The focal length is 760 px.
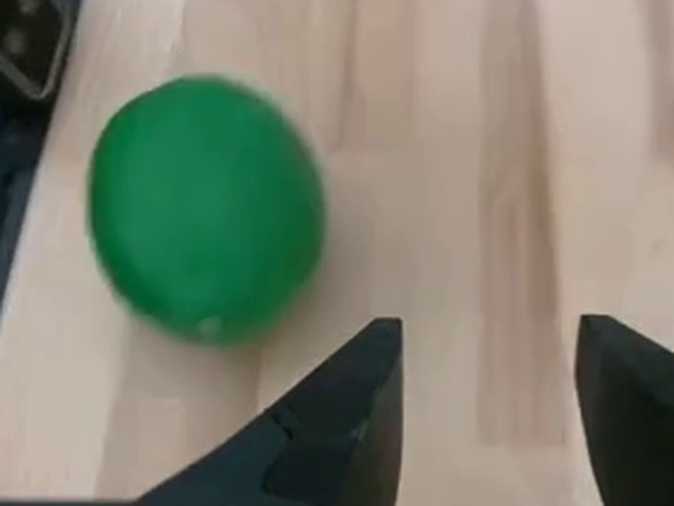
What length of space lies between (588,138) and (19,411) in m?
0.204

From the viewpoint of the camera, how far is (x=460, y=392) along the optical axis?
0.225 meters

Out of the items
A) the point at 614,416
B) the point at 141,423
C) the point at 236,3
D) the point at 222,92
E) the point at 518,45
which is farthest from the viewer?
the point at 236,3

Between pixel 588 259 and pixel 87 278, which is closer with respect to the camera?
pixel 588 259

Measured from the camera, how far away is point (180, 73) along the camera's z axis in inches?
11.37

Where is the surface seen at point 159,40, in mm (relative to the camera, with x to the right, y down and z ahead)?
(-68, -82, 297)

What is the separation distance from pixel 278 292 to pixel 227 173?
0.034 metres

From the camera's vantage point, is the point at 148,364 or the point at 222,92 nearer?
the point at 222,92

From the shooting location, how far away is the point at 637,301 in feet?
0.739

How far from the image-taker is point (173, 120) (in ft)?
0.685

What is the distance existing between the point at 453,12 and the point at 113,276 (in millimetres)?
159

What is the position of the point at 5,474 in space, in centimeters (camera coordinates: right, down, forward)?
(-9.9, 6.7, 24.2)

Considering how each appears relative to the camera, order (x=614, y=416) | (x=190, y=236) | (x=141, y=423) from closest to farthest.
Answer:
(x=614, y=416) < (x=190, y=236) < (x=141, y=423)

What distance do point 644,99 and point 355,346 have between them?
199 millimetres

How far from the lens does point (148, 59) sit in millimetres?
294

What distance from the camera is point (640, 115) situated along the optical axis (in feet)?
0.816

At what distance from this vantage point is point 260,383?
0.780ft

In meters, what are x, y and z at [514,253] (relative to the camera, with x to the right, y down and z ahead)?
(0.057, 0.000, 0.239)

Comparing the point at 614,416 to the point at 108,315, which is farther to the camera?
the point at 108,315

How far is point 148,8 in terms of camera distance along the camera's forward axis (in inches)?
11.96

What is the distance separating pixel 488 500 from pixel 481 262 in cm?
7.2

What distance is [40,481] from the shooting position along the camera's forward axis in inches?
9.40

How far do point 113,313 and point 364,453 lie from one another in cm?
19.9
